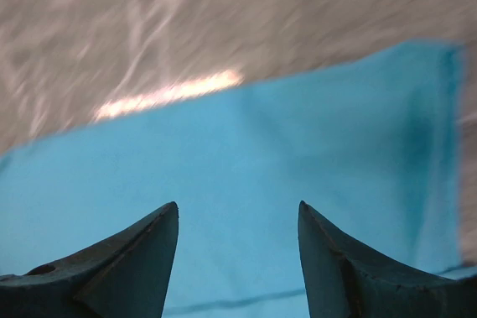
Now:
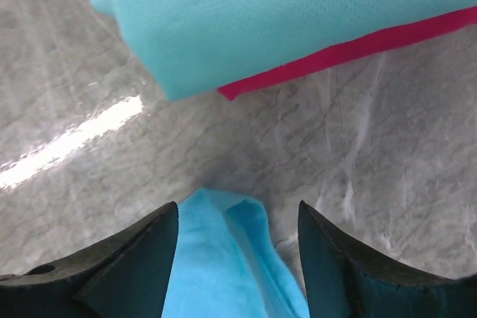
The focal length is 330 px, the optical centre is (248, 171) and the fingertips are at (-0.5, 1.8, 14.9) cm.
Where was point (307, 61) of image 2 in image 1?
out of view
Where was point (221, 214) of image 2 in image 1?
[429, 72]
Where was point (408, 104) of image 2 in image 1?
out of view
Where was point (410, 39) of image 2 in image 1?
out of view
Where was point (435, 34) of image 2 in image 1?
out of view
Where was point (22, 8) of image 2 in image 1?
out of view
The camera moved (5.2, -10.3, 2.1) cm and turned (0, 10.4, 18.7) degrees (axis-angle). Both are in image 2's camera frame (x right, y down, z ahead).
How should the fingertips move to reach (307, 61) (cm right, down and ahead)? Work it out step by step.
Match in image 1: out of view, so can't triangulate
Depth by eye ≈ 13.2 cm
Right of the camera = (x - centre x) · depth / focal length = (307 - 248) · 13.2 / 330 = 2.4 cm
Down from the camera = (y - centre y) · depth / focal length = (61 - 171) · 13.2 / 330 = -4.4 cm
Offset = (right, down, depth) - fingertips = (2.4, -4.4, 13.2) - (-0.5, 1.8, 14.9) = (2.9, -6.2, -1.7) cm
Between the fingers? no
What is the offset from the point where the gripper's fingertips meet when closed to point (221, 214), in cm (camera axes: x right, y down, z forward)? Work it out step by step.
Match in image 1: (429, 72)
Lens distortion: small
With the camera's turn undone = (429, 72) rotated by (0, -10.4, -18.7) degrees = (321, 39)
Shift in y = 39 - 214 = -175 px
Pixels from centre = 39 - 171 = -132 px
Depth = (focal length · move down - pixels from centre · move ahead) / shift = (330 · (-10.3) - (-132) · 2.1) / (-175) = (-3399 - (-277.2)) / (-175) = -3121.8 / (-175) = 17.8 cm
Right of the camera = (x - centre x) · depth / focal length = (221 - 248) · 17.8 / 330 = -1.5 cm
Down from the camera = (y - centre y) · depth / focal length = (214 - 171) · 17.8 / 330 = 2.3 cm
Offset = (right, down, depth) - fingertips = (-1.5, 2.3, 17.8) - (-0.5, 1.8, 14.9) = (-1.0, 0.5, 2.9) cm
Between the fingers? no
